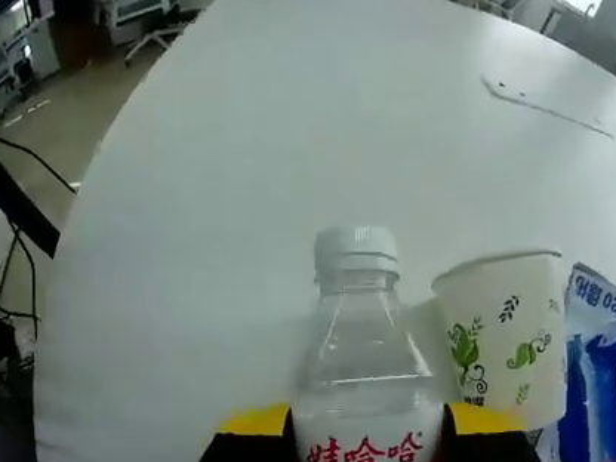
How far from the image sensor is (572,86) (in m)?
0.427

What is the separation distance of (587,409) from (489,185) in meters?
0.190

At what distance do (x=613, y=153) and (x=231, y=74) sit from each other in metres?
0.555

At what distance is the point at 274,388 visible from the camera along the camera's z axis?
0.477 feet

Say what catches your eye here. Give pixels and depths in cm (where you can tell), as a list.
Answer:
- water bottle (365, 428)
- paper cup (502, 332): 10.5 cm

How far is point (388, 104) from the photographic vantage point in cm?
28.5

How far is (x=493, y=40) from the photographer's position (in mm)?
487

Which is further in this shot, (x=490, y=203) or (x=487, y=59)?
(x=487, y=59)

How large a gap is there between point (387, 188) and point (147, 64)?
259.1 cm

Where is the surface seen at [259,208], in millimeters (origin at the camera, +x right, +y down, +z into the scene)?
(-33, -16, 209)

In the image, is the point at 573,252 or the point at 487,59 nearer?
the point at 573,252

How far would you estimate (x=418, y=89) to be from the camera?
30.9 centimetres

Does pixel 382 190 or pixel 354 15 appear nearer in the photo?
pixel 382 190

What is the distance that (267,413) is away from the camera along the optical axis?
9.3cm

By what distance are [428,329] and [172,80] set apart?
373 millimetres

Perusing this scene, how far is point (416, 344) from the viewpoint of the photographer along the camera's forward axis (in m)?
0.157

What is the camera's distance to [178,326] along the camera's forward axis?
6.45 inches

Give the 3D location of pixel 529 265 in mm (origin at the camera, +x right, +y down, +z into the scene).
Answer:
(93, 13, 108)
